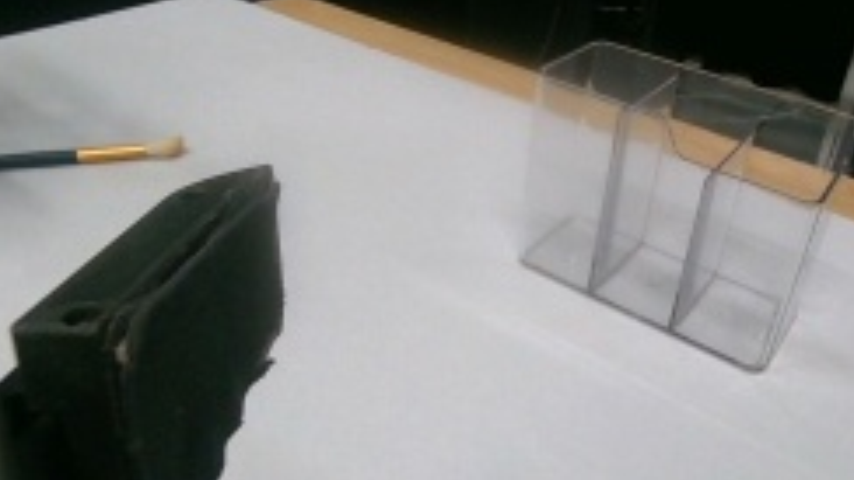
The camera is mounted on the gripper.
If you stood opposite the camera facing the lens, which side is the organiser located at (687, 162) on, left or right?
left

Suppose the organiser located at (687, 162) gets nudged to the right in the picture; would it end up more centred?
no

